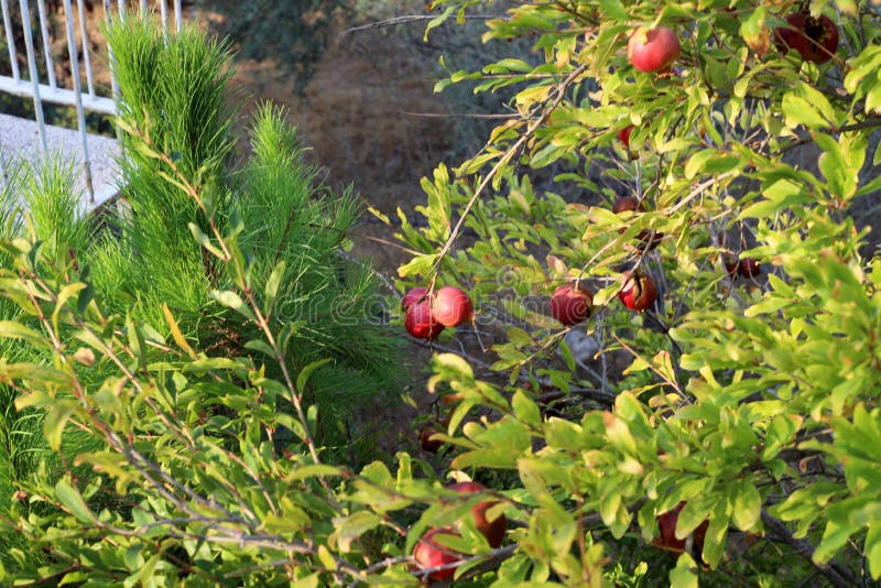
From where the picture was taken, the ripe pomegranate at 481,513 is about 1.7 m away.
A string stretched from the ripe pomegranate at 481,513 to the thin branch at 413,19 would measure 0.8 m.
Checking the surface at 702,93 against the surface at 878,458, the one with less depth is the surface at 878,458.
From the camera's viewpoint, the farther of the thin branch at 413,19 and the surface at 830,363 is the thin branch at 413,19.
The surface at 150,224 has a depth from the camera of 2.1 m.
